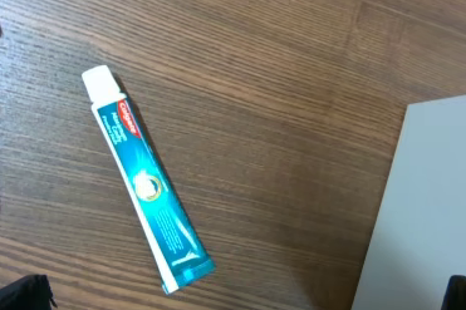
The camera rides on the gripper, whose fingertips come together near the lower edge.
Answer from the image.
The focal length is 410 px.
Q: Determine whether the toothpaste tube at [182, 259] is within 0.071 metres of the end-effector fingertips.
A: no
